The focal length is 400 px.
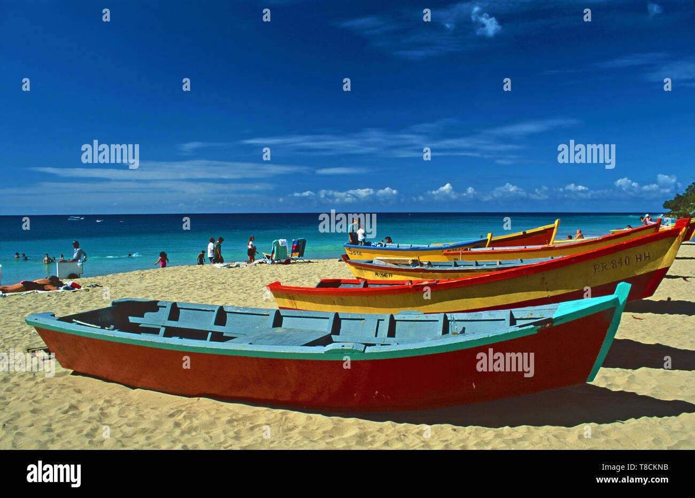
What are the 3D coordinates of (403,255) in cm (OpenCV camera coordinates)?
(180, 21, 1278)

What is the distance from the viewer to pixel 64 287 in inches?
496

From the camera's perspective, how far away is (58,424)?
4.32 metres

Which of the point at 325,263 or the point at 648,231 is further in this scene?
the point at 325,263

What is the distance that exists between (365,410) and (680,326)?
672cm

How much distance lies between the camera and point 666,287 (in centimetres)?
1134

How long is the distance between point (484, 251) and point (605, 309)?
7594 millimetres

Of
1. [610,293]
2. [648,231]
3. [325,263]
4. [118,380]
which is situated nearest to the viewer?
[118,380]

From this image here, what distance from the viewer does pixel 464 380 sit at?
409 centimetres

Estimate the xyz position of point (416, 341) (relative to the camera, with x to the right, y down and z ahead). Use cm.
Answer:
(80, 108, 469)

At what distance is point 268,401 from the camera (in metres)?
4.62

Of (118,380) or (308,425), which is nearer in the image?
(308,425)

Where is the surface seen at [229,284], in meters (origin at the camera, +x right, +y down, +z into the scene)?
(-4.07, 1.23, 13.83)

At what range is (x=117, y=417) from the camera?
4.52 metres

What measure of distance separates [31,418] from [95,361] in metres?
1.00

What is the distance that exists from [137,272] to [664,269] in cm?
1846

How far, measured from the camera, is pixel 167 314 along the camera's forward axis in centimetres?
624

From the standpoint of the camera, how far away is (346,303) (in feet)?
23.4

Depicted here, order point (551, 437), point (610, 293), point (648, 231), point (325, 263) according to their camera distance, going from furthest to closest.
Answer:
point (325, 263) → point (648, 231) → point (610, 293) → point (551, 437)

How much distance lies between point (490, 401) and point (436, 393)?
831mm

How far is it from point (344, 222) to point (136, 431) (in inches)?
588
